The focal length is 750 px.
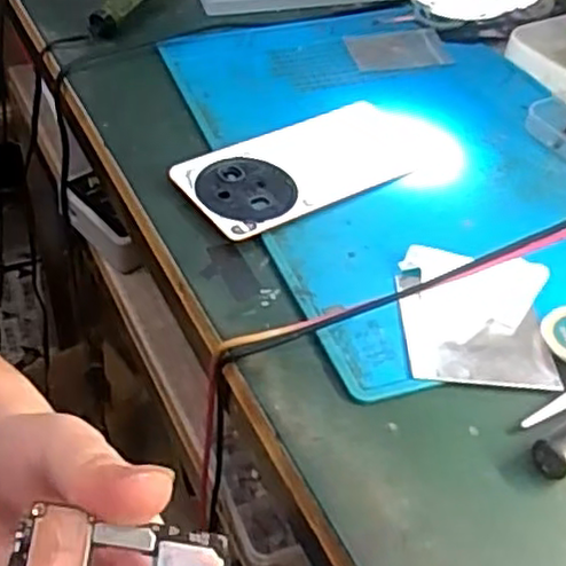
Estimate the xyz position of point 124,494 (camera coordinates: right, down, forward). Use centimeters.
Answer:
(-4.2, 5.5, 19.9)

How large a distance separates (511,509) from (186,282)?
0.604 feet

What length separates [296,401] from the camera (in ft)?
1.141

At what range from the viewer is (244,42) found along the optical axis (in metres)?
0.583

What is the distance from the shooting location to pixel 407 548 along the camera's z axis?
30.8 cm

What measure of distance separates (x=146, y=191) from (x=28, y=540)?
0.885ft

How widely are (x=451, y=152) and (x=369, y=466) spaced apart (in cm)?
23.1

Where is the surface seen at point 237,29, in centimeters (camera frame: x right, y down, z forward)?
(-3.6, -20.5, 59.1)

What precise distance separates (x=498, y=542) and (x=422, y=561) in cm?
3.3

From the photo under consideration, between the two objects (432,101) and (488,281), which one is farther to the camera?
(432,101)

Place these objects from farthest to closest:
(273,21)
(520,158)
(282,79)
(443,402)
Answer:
(273,21), (282,79), (520,158), (443,402)

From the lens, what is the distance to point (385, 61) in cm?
58.0

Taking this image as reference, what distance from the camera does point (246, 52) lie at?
1.888 ft

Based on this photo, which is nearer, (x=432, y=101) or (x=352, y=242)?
(x=352, y=242)

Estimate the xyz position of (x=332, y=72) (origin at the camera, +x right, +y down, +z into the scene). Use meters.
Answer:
(0.037, -0.159, 0.564)

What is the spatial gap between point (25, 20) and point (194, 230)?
30.2 centimetres

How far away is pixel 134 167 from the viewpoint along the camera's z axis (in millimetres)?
453

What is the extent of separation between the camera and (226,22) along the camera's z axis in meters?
0.606

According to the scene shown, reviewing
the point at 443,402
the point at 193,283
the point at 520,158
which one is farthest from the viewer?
the point at 520,158

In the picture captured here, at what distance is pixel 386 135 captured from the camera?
487mm

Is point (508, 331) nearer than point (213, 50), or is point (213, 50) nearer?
point (508, 331)

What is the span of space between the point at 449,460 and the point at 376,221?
14.6 cm

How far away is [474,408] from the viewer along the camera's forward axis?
0.357 m
